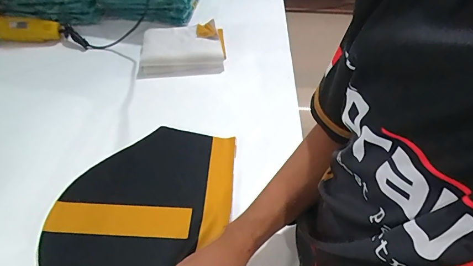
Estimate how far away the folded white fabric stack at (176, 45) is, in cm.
86.5
